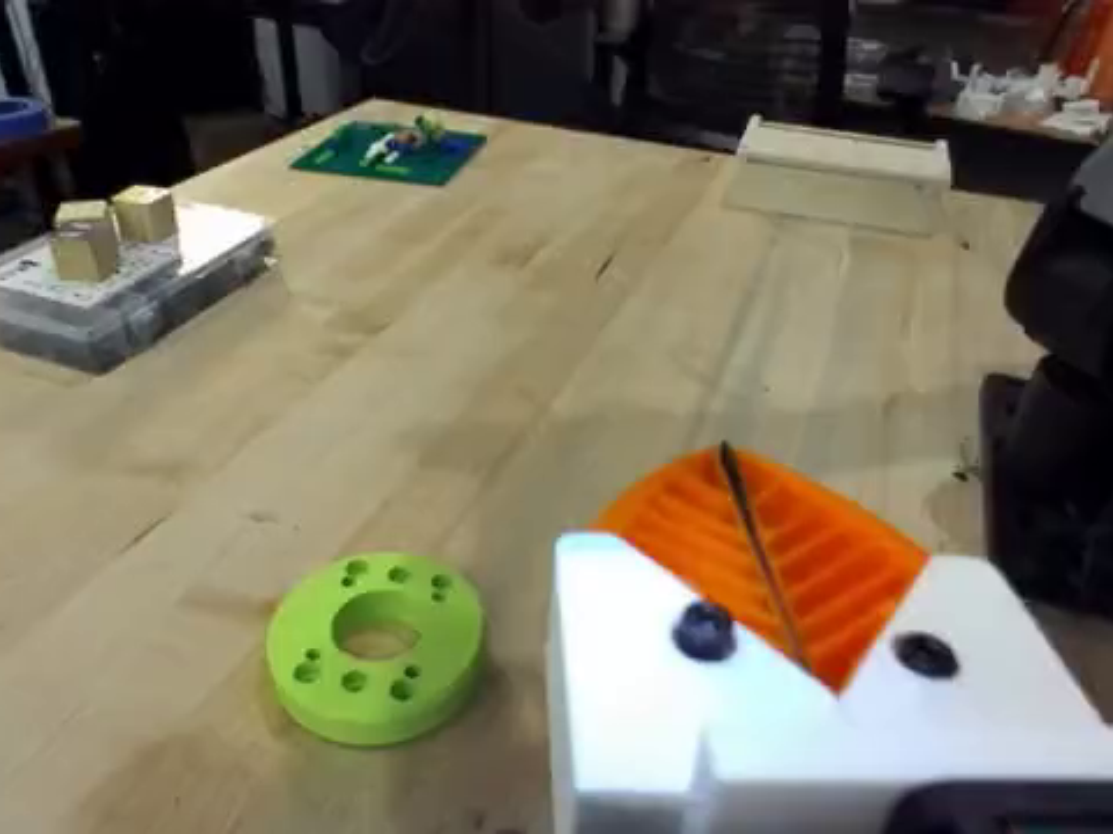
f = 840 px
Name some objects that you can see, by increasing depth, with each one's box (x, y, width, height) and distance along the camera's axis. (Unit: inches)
1. green plastic ring: [267, 554, 218, 192], 12.6 in
2. wooden cube: [51, 222, 67, 61], 21.7 in
3. wooden cube: [114, 185, 65, 58], 23.6 in
4. green building block baseplate: [292, 120, 195, 65], 35.1 in

